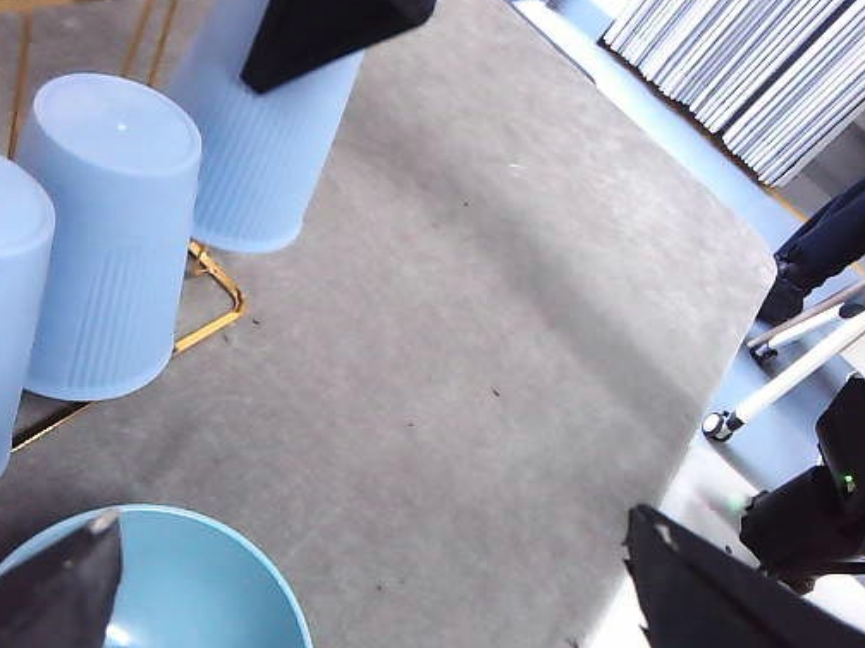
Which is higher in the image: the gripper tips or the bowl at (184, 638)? the gripper tips
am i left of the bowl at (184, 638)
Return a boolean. false
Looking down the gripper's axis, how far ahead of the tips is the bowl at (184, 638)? 14.8 centimetres
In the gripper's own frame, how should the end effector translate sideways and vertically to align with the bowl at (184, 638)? 7.7 centimetres left, then 14.8 centimetres down
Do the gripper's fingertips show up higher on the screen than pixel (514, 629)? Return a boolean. true
